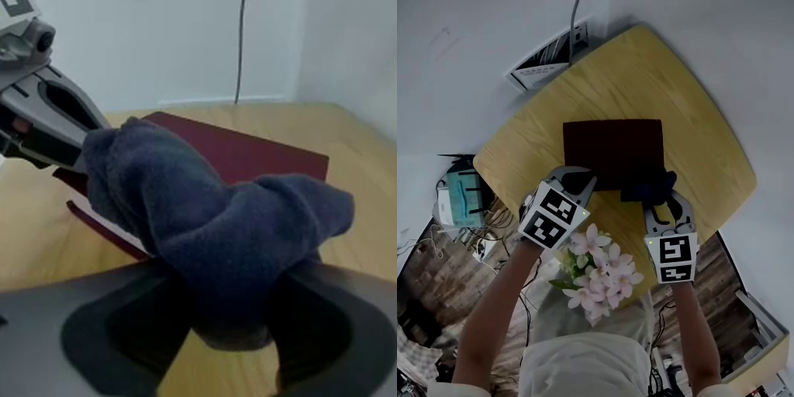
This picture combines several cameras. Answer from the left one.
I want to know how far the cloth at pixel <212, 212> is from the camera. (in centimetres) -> around 8.9 centimetres
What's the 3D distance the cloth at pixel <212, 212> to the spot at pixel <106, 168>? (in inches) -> around 2.2 inches
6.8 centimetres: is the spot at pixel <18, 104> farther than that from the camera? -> yes
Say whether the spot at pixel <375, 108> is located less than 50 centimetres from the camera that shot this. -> yes
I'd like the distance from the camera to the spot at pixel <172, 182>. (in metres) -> around 0.095 metres
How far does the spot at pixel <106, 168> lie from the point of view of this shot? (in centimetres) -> around 10.8 centimetres
